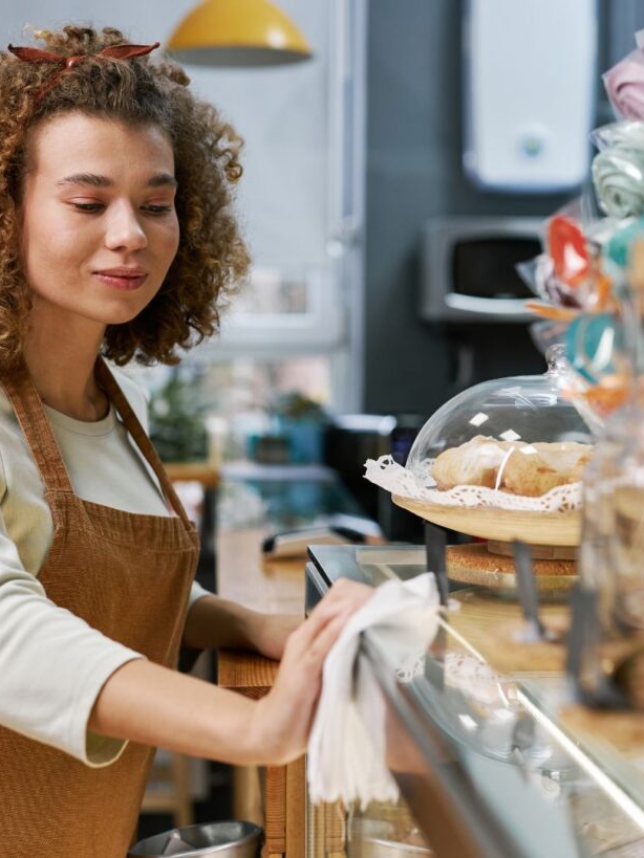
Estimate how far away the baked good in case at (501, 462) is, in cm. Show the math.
Endpoints: (432, 461), (583, 471)
Actual size ≈ 12.8 cm
Apparent size = √((583 − 432)² + (471 − 461)²) = 151 px
Focal length ≈ 1310 px
Depth = focal length × actual size / apparent size = 1310 × 12.8 / 151 = 111.0 cm
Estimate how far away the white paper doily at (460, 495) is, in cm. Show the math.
Endpoints: (364, 473), (580, 503)
Actual size ≈ 18.1 cm
Apparent size = √((580 − 364)² + (503 − 473)²) = 218 px
Depth = focal length × actual size / apparent size = 1310 × 18.1 / 218 = 108.8 cm
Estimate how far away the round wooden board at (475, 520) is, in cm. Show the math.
Endpoints: (393, 501), (581, 518)
Actual size ≈ 15.3 cm
Apparent size = √((581 − 393)² + (518 − 501)²) = 189 px
Depth = focal length × actual size / apparent size = 1310 × 15.3 / 189 = 106.0 cm
